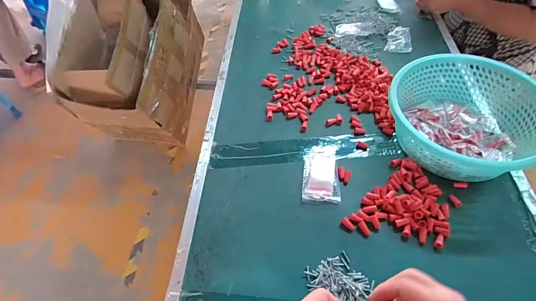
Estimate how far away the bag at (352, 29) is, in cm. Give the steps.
Edges: (335, 30), (373, 28)
Physical size: about 10.8 cm
Apparent size = sqrt((373 - 335)^2 + (30 - 28)^2) = 38 px
Focal length: about 320 px
Distance from the camera = focal length * physical size / apparent size = 320 * 10.8 / 38 = 90.9 cm
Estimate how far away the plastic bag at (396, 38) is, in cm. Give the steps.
Edges: (383, 48), (412, 48)
Physical size: about 7.5 cm
Apparent size = 412 - 383 = 29 px
Distance from the camera = focal length * physical size / apparent size = 320 * 7.5 / 29 = 82.8 cm
